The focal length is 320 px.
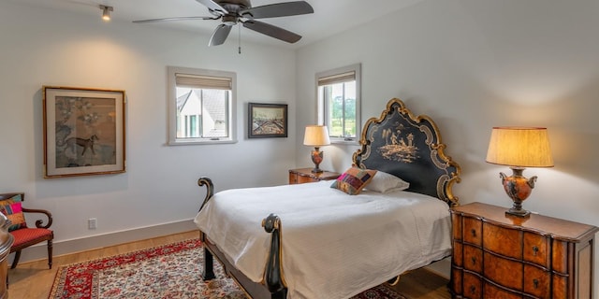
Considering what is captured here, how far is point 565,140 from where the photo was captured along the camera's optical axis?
2.31 meters

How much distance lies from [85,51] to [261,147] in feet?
8.49

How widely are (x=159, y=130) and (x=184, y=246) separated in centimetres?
154

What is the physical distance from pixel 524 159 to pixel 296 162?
3.62 metres

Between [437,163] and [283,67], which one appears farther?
[283,67]

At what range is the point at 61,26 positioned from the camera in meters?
3.54

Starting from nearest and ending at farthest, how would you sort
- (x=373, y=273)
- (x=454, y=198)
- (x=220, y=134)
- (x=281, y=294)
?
(x=281, y=294), (x=373, y=273), (x=454, y=198), (x=220, y=134)

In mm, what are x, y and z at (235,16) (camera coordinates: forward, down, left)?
(2572, -1084, 521)

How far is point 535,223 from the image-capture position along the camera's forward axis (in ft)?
7.01

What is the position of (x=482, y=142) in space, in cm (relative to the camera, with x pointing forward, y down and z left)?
(280, -6, -162)

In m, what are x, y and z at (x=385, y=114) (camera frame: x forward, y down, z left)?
(3.58, -0.40, -0.97)

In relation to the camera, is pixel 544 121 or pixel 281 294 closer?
pixel 281 294

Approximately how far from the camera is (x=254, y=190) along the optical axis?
126 inches

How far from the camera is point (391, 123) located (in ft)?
11.5

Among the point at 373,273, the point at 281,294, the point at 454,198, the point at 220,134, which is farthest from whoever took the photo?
the point at 220,134

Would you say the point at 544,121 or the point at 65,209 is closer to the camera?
the point at 544,121

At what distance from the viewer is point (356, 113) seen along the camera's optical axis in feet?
13.6

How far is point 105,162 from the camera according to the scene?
12.6 feet

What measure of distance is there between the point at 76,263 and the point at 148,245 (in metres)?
0.74

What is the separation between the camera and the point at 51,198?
11.7 ft

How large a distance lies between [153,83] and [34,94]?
1.22 m

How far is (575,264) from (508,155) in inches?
29.6

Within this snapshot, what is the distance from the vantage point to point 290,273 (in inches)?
74.9
